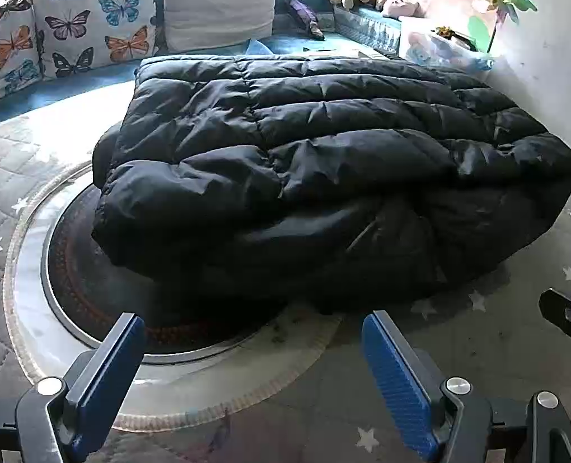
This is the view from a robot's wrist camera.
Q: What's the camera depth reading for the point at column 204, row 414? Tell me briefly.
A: Looks like 20.6 centimeters.
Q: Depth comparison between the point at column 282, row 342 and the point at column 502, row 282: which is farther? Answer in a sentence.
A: That would be the point at column 502, row 282.
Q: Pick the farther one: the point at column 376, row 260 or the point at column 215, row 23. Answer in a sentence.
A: It's the point at column 215, row 23.
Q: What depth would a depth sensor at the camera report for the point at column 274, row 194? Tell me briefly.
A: 23.8 centimeters.
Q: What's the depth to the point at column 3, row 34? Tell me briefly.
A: Somewhere near 99.8 centimeters.
